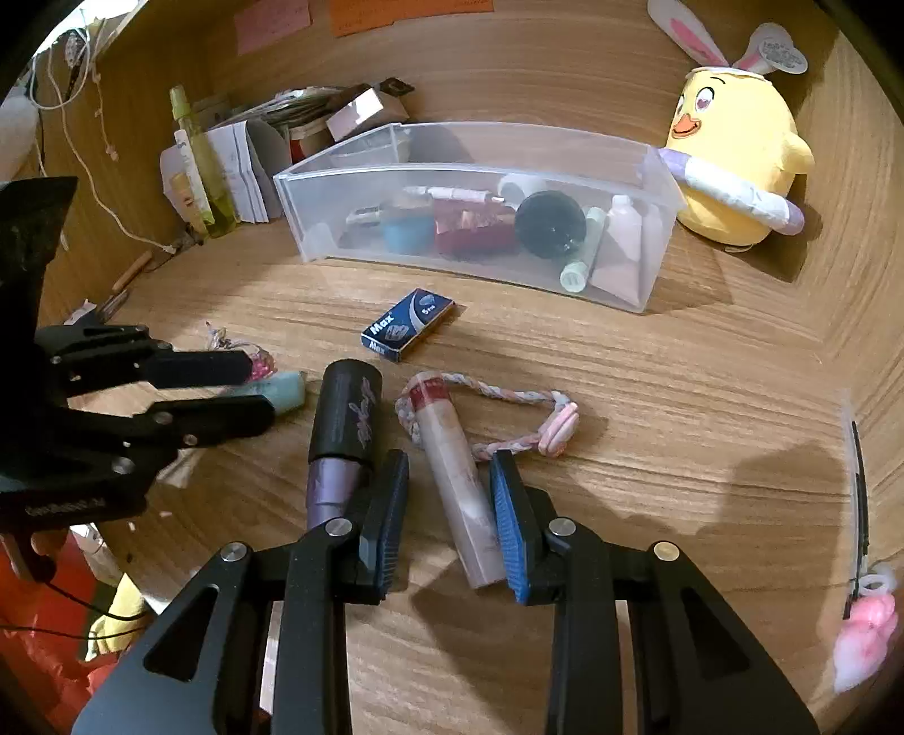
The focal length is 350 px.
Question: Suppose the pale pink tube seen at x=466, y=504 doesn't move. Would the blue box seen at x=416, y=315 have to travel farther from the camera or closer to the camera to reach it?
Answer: closer

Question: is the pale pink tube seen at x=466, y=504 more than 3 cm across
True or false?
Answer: false

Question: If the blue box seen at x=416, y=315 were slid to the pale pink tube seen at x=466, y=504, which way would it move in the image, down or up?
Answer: down

